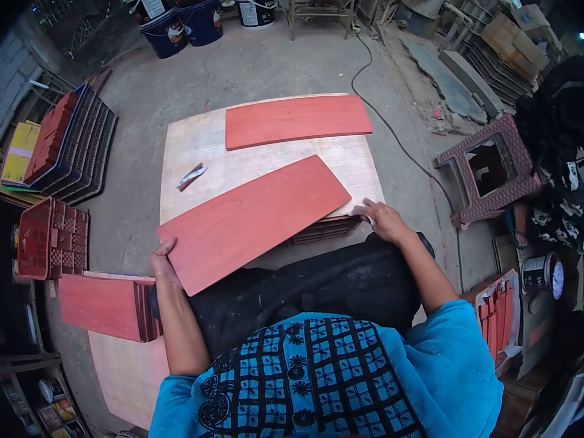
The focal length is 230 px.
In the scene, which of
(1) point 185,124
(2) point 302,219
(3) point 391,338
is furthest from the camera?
(1) point 185,124

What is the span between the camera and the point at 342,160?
57.3cm

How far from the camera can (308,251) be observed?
836 mm

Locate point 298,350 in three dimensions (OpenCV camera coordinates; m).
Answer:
(0.008, 0.163, 0.244)

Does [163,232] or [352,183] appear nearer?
[163,232]

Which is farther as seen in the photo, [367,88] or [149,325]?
[367,88]

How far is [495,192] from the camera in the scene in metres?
0.570

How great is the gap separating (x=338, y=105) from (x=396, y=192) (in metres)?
0.482

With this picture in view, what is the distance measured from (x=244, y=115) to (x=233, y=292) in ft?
1.593

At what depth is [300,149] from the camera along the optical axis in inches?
22.83

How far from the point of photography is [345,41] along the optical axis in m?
1.142

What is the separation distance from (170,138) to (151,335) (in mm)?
582

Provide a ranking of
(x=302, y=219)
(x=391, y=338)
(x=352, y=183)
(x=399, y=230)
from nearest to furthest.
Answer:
(x=391, y=338) < (x=399, y=230) < (x=302, y=219) < (x=352, y=183)

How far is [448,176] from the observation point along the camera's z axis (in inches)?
35.14

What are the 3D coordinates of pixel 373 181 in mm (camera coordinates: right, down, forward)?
(213, -100, 555)

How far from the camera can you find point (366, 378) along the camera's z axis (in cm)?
18.0

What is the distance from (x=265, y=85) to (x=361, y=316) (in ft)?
3.803

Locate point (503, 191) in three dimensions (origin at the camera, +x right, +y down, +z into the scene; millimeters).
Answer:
(765, -106, 535)

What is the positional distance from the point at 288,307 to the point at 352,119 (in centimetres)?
50.9

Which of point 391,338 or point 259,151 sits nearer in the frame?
point 391,338

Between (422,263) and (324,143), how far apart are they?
39.7cm

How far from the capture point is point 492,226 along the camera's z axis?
878 millimetres

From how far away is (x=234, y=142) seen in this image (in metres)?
0.581
